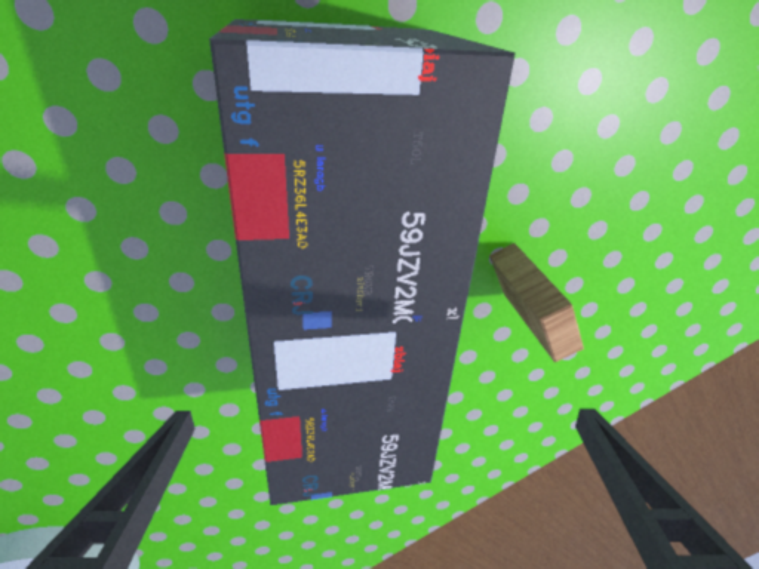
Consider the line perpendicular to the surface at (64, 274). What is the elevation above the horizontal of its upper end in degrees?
90
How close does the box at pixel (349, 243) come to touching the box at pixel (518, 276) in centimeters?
3.9
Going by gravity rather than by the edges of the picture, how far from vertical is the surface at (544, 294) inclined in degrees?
0
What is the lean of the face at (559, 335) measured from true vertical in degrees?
90
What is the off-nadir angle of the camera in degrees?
35
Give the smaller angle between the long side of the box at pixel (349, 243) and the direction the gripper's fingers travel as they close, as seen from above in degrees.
86
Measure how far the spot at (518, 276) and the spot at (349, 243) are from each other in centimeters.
10.0
